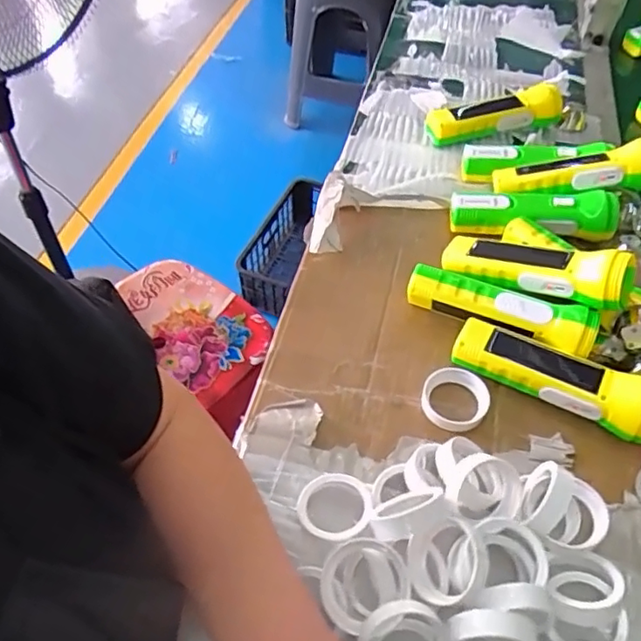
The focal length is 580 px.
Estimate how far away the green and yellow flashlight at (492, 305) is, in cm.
52.4
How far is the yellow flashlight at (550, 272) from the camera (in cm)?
53.0
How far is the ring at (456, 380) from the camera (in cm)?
49.0
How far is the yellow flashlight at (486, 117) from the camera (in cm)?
71.0
